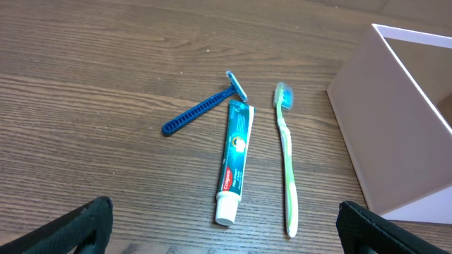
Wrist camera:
1. how far r the fingers from the toothpaste tube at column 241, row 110
Report lengths in mm.
181 mm.
2. Is the box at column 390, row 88 positioned less than 140 mm from the arm's fingertips? True or false?
False.
3. How far to the side of the end effector does the blue razor lie? Report lengths in mm.
39 mm left.
4. Hey, is the green toothbrush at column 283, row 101 within 500 mm of your fingertips right now? True or false?
True.
